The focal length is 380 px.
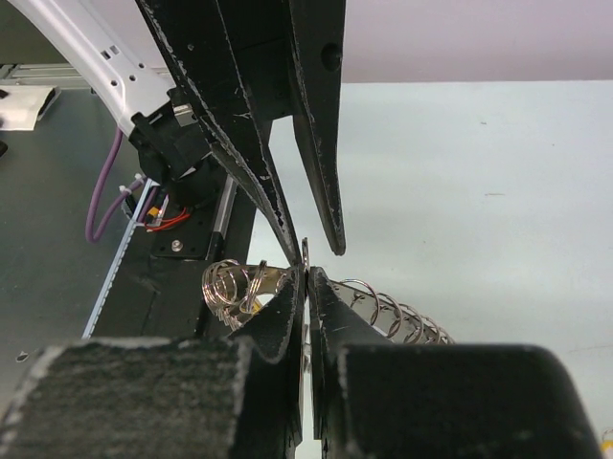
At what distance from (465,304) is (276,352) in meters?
0.386

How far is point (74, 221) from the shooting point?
1.682 feet

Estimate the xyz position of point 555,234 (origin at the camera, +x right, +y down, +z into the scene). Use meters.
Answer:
(0.296, 0.004, 0.449)

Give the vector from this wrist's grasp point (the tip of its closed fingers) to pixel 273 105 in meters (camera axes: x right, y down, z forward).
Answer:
(-0.014, -0.067, 0.000)

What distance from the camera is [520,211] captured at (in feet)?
1.543

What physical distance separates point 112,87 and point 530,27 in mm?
622

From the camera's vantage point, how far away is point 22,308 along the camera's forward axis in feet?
1.449

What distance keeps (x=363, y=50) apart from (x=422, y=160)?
253 millimetres

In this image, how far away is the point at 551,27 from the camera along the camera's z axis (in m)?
0.591

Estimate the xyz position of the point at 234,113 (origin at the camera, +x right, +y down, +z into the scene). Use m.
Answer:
(-0.027, -0.042, 0.133)

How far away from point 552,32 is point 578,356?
1.694ft

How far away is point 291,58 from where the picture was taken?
0.436 feet

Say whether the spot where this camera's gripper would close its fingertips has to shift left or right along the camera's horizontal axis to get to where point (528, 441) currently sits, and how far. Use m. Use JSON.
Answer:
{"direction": "right", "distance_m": 0.018}

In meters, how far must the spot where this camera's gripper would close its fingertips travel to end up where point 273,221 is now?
0.026

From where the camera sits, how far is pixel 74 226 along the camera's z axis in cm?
50.8

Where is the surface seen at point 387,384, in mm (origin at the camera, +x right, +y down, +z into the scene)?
(7, 13, 32)

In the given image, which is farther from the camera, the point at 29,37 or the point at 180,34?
the point at 29,37

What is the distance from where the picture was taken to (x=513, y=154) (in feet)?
1.723

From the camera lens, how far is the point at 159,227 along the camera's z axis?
484mm

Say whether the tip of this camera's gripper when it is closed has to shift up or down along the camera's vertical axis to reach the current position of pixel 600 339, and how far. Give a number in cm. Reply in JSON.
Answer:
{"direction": "down", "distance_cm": 9.4}

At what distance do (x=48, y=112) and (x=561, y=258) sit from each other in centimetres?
82.9

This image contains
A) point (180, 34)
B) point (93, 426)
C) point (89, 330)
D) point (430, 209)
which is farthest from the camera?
point (430, 209)

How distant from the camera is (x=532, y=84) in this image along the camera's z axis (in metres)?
0.607

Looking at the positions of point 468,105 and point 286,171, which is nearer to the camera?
point 286,171

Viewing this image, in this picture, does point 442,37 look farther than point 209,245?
Yes

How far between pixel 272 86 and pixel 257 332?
99 millimetres

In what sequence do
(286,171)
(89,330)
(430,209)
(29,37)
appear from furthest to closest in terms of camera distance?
1. (29,37)
2. (286,171)
3. (430,209)
4. (89,330)
